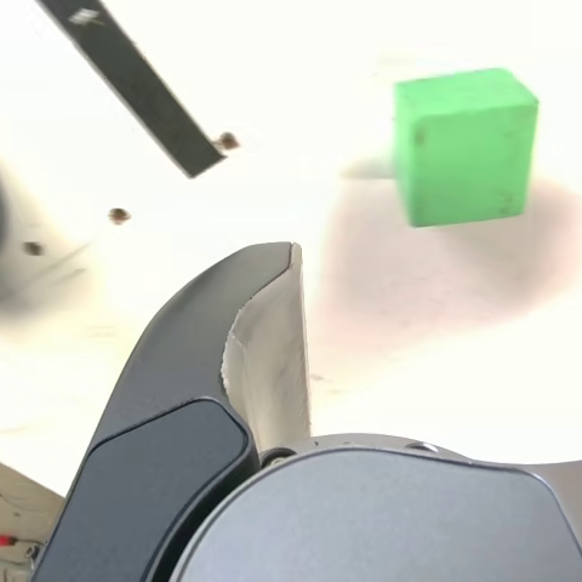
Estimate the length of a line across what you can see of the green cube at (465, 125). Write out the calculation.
Real size: about 5.2 cm
Edges: (460, 73), (476, 220)
Size in the image = sqrt((476 - 460)^2 + (220 - 73)^2) = 148 px
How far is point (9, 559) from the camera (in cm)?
223.8
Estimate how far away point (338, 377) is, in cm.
28.1
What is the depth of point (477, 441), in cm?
31.8
